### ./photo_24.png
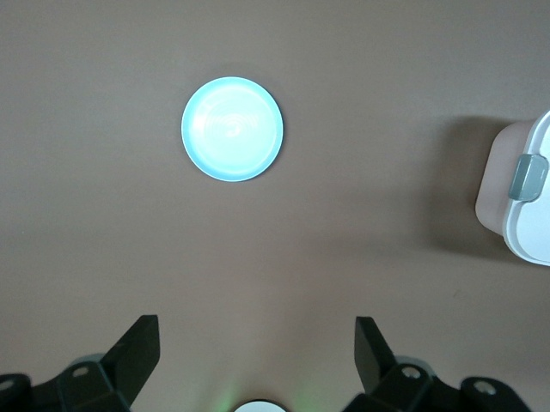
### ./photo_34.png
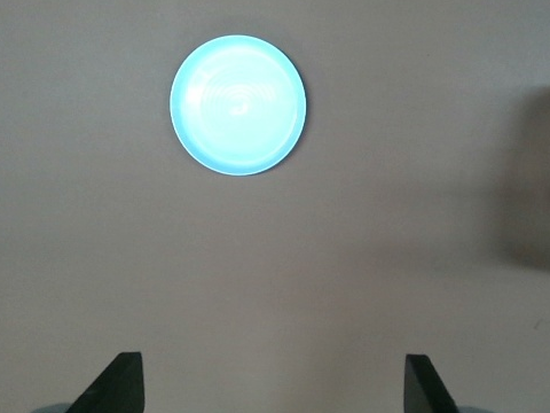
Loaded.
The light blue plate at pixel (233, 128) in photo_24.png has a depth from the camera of 60.5 centimetres.
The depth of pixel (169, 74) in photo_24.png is 60.0 centimetres.
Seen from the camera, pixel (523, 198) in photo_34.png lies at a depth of 59.8 centimetres.
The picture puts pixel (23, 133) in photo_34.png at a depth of 65.5 centimetres.
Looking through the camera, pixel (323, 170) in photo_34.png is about 62.0 centimetres away.
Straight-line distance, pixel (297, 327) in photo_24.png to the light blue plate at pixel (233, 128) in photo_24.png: 41.2 centimetres.
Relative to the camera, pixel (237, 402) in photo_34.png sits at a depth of 69.6 centimetres.
